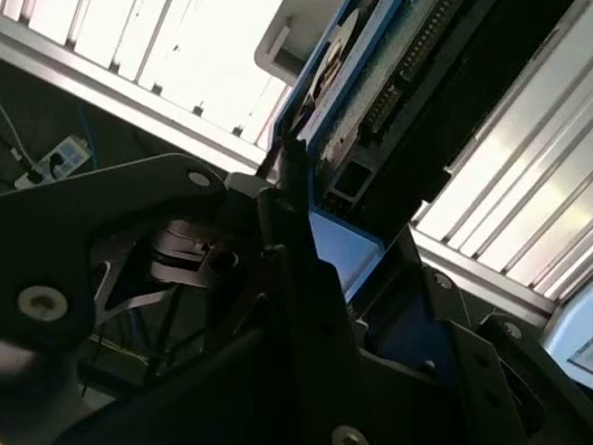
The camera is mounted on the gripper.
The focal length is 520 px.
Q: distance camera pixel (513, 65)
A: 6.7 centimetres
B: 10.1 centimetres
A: B
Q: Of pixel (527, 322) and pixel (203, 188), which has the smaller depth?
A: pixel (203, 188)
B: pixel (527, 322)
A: A
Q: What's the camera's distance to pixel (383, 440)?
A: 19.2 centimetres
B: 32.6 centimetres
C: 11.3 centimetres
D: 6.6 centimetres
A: D
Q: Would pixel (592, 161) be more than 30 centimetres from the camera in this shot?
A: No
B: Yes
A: B
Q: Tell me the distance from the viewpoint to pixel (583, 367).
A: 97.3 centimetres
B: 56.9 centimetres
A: B
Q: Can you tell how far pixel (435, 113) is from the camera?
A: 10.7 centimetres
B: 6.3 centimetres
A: A
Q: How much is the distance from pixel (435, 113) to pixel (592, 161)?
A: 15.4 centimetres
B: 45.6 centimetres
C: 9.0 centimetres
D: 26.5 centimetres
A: B
